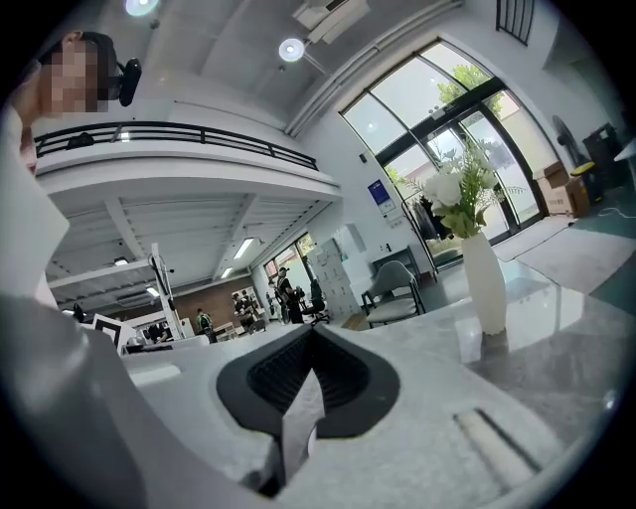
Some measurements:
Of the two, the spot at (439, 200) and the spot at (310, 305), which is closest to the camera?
the spot at (439, 200)
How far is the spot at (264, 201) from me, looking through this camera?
2.74 meters
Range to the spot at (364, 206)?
3.00 meters
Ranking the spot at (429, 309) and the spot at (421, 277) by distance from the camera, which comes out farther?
the spot at (421, 277)
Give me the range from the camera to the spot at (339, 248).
3.23 meters
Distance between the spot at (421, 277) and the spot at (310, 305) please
2.97 meters
